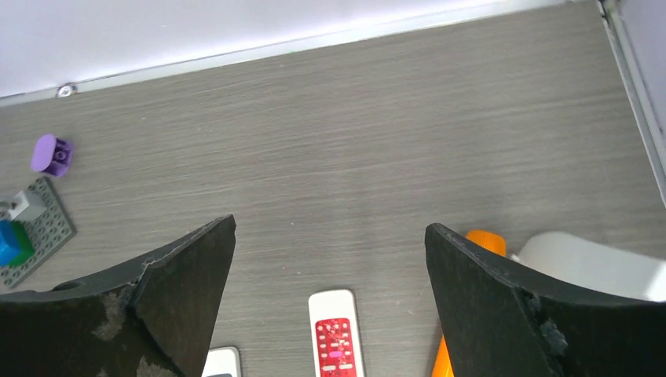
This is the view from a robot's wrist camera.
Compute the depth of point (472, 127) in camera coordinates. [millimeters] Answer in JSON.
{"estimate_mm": 435}
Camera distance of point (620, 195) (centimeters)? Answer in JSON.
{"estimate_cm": 37.9}
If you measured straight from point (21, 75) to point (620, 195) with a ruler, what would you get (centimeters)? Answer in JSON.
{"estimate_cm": 94.5}
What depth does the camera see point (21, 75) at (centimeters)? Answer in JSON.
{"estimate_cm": 61.1}
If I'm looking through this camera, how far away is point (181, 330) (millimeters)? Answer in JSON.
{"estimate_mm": 100}
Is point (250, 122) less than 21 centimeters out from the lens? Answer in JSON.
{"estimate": false}
